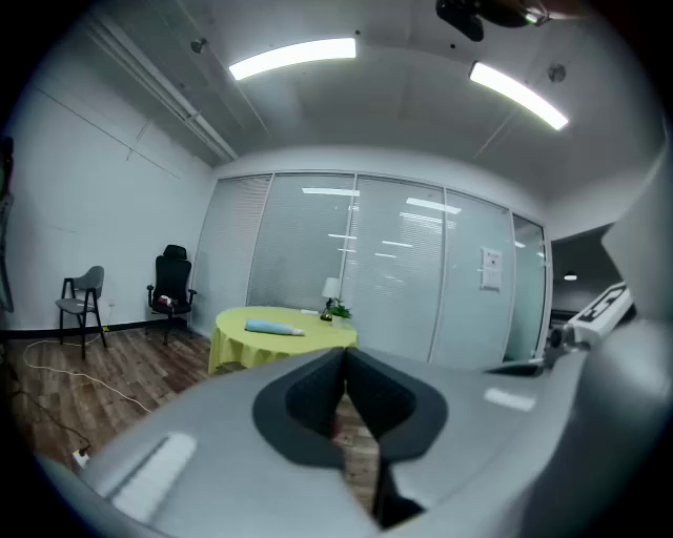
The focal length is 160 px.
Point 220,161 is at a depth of 206.0 cm.
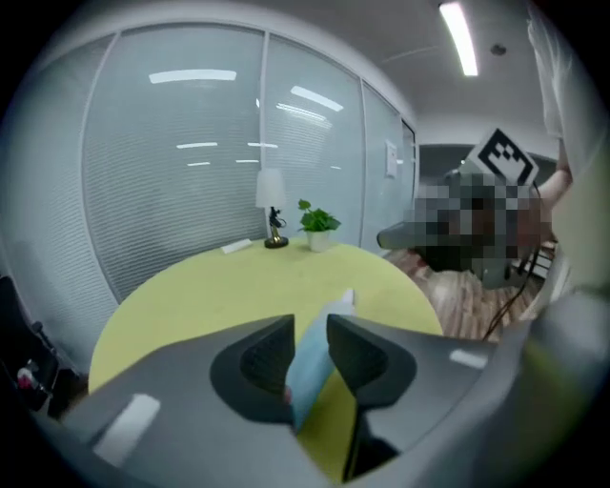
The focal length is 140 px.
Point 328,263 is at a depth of 53.0 cm.
